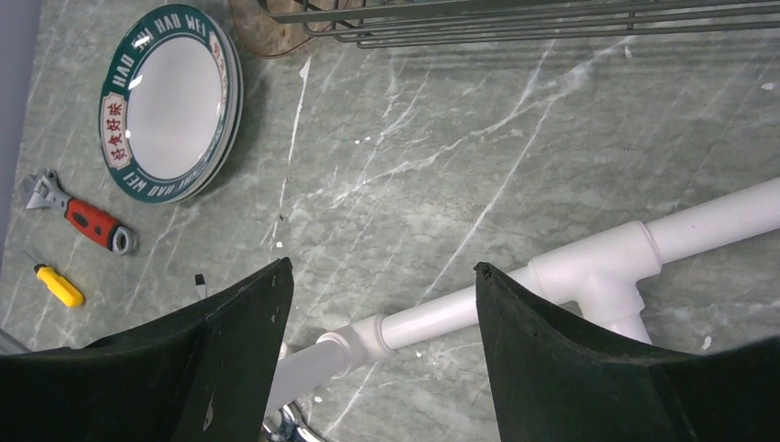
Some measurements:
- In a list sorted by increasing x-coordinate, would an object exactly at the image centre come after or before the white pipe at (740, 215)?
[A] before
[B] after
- [A]
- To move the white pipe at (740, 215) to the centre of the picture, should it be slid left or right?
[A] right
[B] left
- [B]
